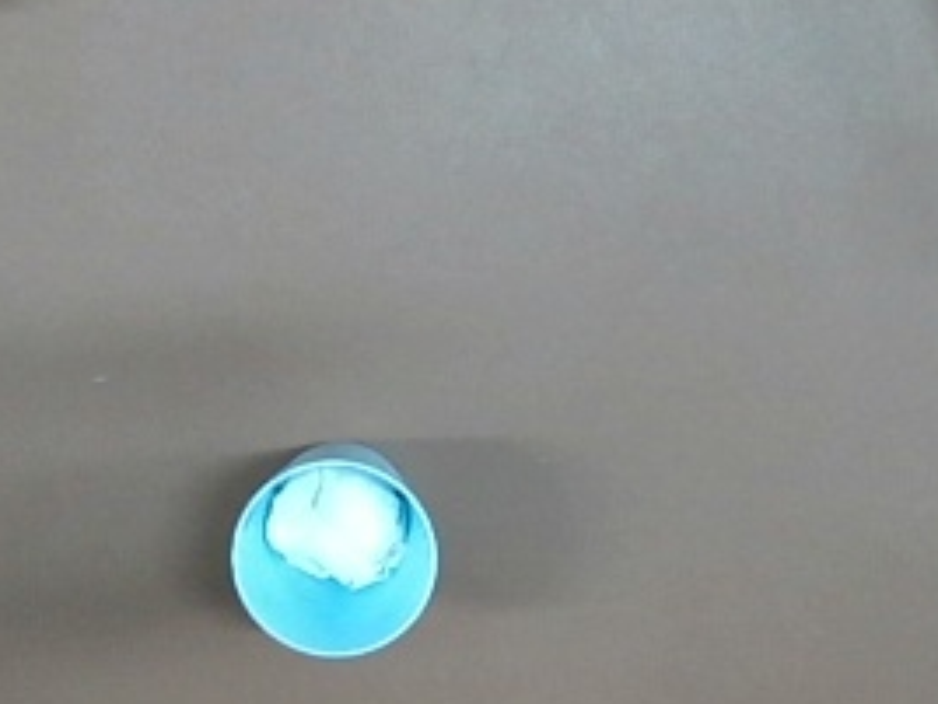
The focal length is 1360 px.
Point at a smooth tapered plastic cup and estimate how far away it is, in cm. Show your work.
Position in the image: (313, 614)
Endpoints: (265, 484), (408, 627)
Size in pixels = sqrt((408 - 265)^2 + (627 - 484)^2) = 202 px
True size ≈ 8.5 cm
Distance = focal length * true size / size in pixels = 1360 * 8.5 / 202 = 57.2 cm
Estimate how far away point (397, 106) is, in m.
0.545
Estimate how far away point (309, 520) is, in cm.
56.3
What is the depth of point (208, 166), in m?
0.549
